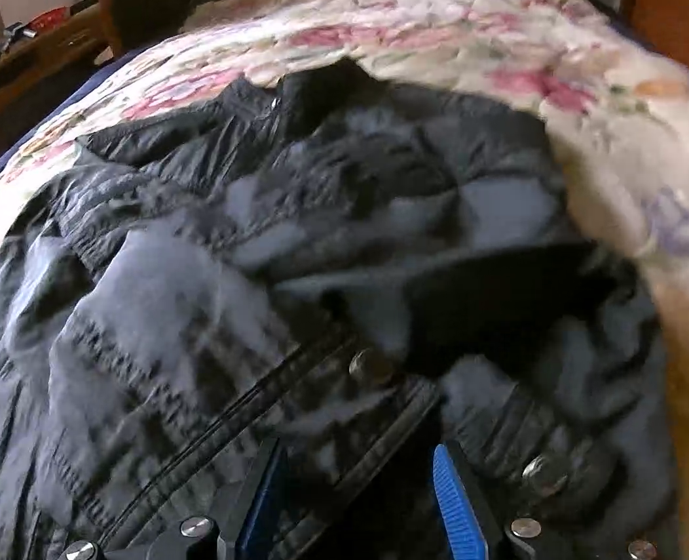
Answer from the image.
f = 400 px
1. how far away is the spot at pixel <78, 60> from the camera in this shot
Roughly 1227 millimeters
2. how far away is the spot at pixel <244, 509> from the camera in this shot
Roughly 81 millimeters
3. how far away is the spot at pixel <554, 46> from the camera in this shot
Roughly 709 millimeters
